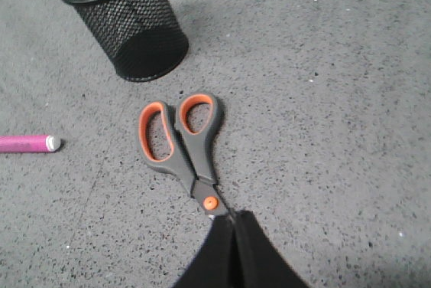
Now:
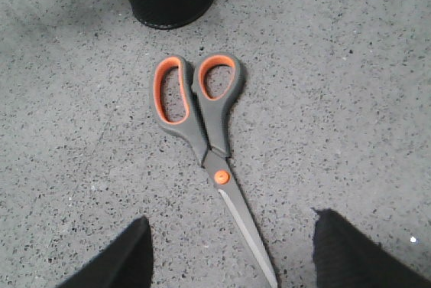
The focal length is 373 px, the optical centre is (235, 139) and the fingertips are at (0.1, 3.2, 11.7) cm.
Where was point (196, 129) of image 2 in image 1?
[182, 163]
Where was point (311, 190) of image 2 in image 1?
[297, 202]
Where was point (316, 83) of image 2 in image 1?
[289, 105]
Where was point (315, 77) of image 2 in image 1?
[287, 101]
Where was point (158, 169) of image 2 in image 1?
[150, 206]
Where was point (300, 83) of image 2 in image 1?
[274, 107]
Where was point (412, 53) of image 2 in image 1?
[371, 66]
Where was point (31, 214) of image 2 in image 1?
[31, 268]
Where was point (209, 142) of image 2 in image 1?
[195, 173]
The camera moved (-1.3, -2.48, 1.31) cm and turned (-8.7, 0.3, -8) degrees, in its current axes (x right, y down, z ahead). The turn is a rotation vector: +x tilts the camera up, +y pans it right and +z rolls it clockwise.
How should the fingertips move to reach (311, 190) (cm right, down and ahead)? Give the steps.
Same point in image 1: (297, 202)
Lens distortion: small
Corrected for the turn = (297, 202) rotated by (8.7, -0.3, 8) degrees = (289, 153)
Shift in y = 153 - 190 = -37 px
Pixels from centre = 153 - 139 = 14 px
Depth = (focal length · move down - pixels from centre · move ahead) / shift = (373 · (-2.48) - 14 · 1.31) / (-37) = (-925.04 - 18.34) / (-37) = -943.38 / (-37) = 25.5 cm
Right of the camera = (x - centre x) · depth / focal length = (311 - 235) · 25.5 / 373 = 5.2 cm
Down from the camera = (y - centre y) · depth / focal length = (190 - 139) · 25.5 / 373 = 3.5 cm
From the fingertips = (right, down, depth) - fingertips = (5.2, 3.5, 25.5) - (0.1, 3.2, 11.7) = (5.1, 0.3, 13.8) cm
Would the fingertips close on that exact spot? no
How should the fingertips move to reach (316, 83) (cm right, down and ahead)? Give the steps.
Same point in image 1: (289, 105)
Lens distortion: small
Corrected for the turn = (289, 105) rotated by (8.7, -0.3, 8) degrees = (297, 55)
Shift in y = 55 - 83 = -28 px
Pixels from centre = 55 - 139 = -84 px
Depth = (focal length · move down - pixels from centre · move ahead) / shift = (373 · (-2.48) - (-84) · 1.31) / (-28) = (-925.04 - (-110.04)) / (-28) = -815 / (-28) = 29.1 cm
Right of the camera = (x - centre x) · depth / focal length = (316 - 235) · 29.1 / 373 = 6.3 cm
Down from the camera = (y - centre y) · depth / focal length = (83 - 139) · 29.1 / 373 = -4.4 cm
From the fingertips = (right, down, depth) - fingertips = (6.3, -4.4, 29.1) - (0.1, 3.2, 11.7) = (6.2, -7.6, 17.4) cm
Would the fingertips close on that exact spot? no
